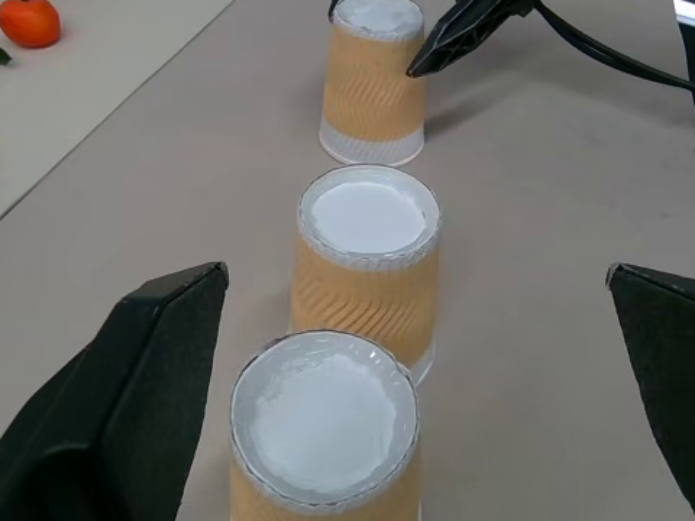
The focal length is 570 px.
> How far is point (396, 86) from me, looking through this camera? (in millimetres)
312 millimetres
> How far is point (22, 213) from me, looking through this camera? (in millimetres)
313 millimetres
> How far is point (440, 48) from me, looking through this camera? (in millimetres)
294 millimetres
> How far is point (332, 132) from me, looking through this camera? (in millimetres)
344 millimetres
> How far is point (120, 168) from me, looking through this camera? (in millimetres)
342 millimetres
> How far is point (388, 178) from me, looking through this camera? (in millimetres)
217 millimetres
